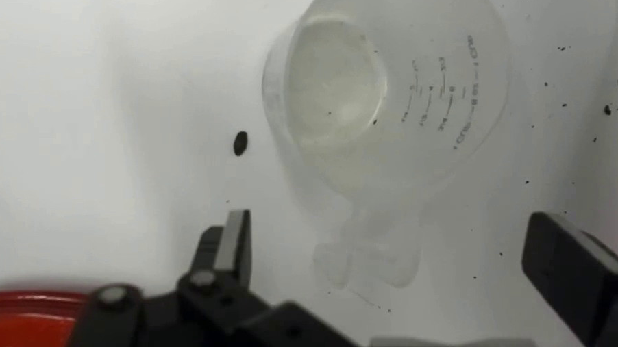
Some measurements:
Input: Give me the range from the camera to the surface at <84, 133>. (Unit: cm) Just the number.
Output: 23
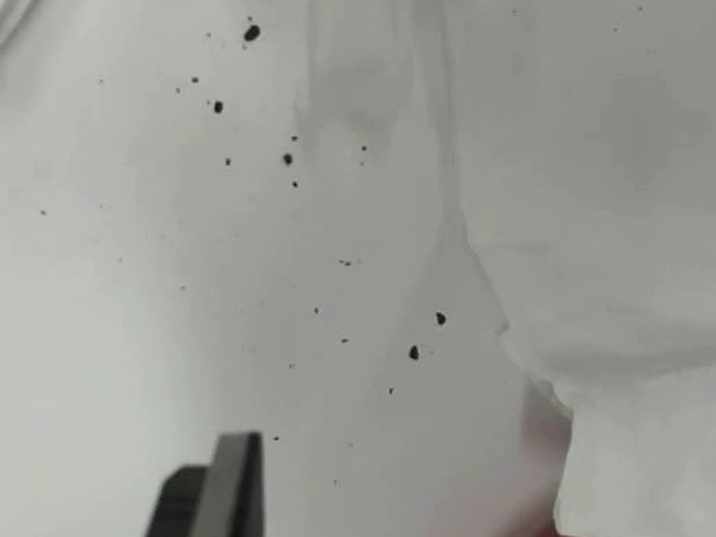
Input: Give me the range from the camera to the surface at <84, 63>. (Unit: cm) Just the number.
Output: 32
